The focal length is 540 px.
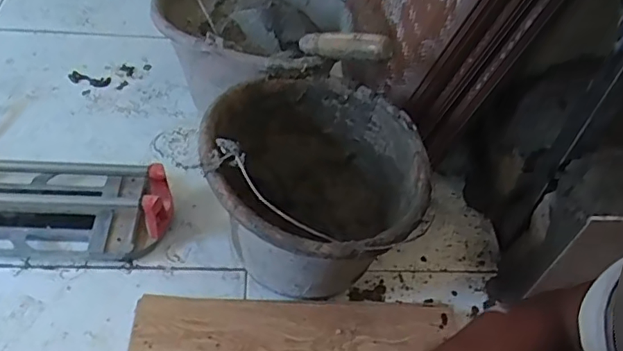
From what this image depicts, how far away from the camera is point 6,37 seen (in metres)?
1.006

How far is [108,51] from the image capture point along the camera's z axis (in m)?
0.996

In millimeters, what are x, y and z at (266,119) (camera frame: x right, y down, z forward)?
(-62, -77, 746)

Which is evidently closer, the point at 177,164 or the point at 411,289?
the point at 411,289

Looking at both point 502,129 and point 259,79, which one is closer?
point 259,79

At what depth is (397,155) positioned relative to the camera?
2.252 ft

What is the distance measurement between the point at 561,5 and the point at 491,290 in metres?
0.383

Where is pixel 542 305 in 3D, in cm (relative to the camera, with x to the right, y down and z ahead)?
(18.3, 10.3, 43.1)

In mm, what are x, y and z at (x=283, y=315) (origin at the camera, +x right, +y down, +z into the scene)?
(-35, 175, 679)

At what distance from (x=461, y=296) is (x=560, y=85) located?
12.37 inches

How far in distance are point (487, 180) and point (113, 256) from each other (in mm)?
614

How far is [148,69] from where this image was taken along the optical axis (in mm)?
973

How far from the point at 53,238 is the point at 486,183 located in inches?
27.18

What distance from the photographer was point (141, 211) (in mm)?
719

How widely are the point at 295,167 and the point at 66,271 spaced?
33.4 cm

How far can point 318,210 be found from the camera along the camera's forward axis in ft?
2.462

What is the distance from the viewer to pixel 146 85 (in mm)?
955

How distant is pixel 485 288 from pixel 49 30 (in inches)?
35.68

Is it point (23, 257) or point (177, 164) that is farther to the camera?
point (177, 164)

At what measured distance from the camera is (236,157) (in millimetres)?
566

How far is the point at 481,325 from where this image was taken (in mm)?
433

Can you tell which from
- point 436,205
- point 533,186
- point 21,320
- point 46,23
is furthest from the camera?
point 46,23

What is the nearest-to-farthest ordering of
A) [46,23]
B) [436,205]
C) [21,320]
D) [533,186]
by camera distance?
[21,320] → [533,186] → [436,205] → [46,23]
